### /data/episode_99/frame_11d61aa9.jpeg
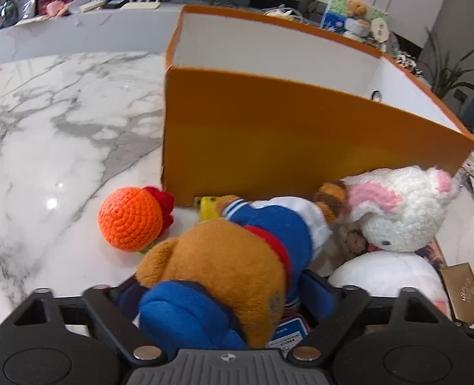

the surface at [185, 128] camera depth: 149 mm
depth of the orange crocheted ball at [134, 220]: 146 mm
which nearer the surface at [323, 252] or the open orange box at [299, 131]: the open orange box at [299, 131]
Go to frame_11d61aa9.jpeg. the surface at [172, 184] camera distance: 184 mm
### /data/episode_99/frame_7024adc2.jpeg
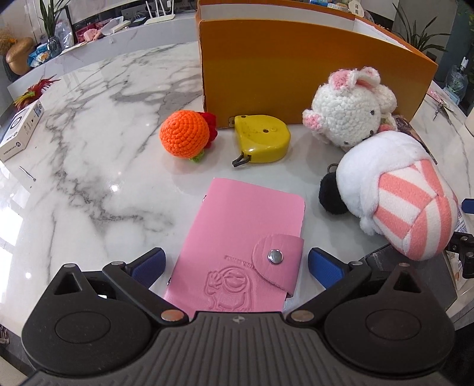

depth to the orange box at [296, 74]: 166 mm
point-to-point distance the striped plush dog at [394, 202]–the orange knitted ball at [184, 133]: 145 mm
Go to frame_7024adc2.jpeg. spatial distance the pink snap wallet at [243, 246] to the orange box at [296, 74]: 149 mm
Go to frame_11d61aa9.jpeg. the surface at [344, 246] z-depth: 189 mm
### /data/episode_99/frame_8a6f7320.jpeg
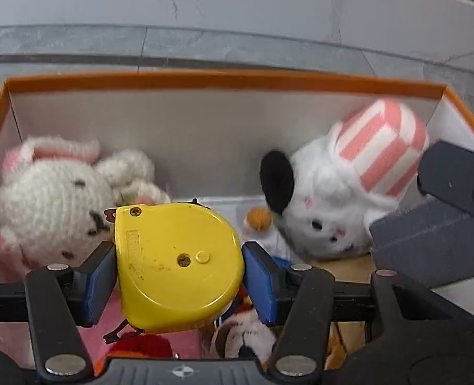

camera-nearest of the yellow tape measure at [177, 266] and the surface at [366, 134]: the yellow tape measure at [177, 266]
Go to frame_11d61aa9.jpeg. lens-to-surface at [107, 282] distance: 152 mm
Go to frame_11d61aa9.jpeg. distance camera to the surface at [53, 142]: 225 mm
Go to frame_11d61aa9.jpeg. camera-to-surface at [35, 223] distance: 165 mm
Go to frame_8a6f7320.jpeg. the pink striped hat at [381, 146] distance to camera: 198 mm
